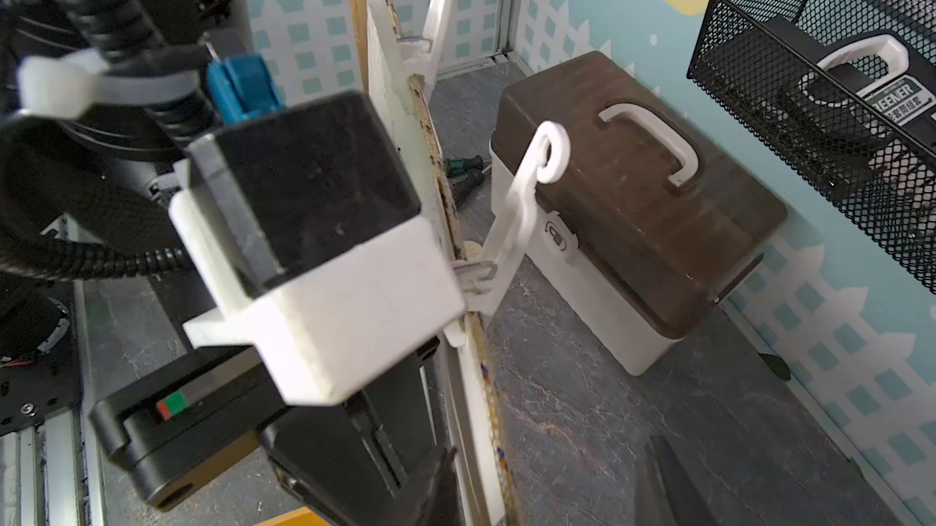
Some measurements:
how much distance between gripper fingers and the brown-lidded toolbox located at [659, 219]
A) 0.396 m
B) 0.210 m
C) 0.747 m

A

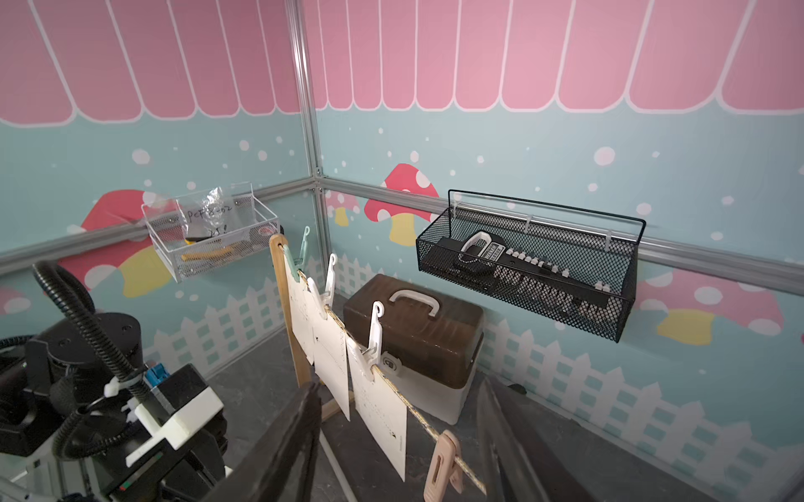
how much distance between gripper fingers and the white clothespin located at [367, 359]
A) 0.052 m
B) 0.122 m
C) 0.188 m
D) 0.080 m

C

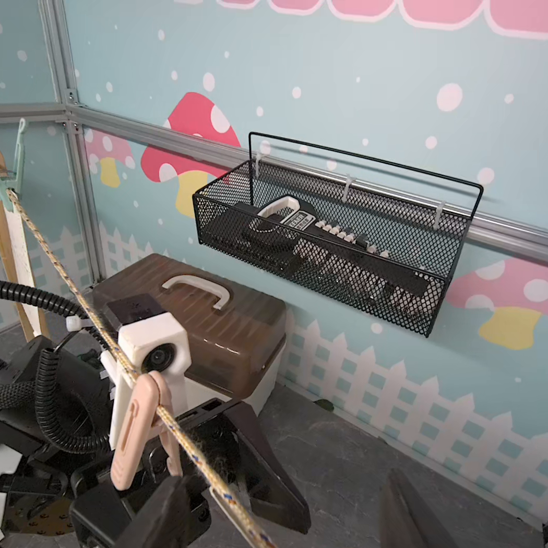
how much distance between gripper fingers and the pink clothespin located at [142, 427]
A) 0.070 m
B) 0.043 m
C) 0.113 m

C

